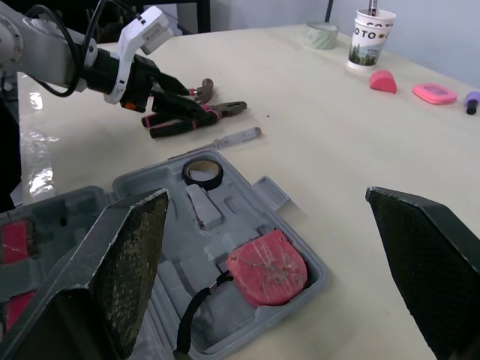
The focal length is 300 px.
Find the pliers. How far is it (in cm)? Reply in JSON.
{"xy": [163, 124], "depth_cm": 40.5}
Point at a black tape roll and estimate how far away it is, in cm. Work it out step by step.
Position in the image: (197, 164)
Edge pixels: (183, 167), (222, 178)
Apparent size = sqrt((222 - 183)**2 + (178 - 167)**2) = 41 px
Physical size ~ 4.6 cm
Distance = focal length * physical size / apparent size = 300 * 4.6 / 41 = 33.7 cm
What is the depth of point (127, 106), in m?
0.377
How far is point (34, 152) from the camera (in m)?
0.369
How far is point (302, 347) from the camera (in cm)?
21.0
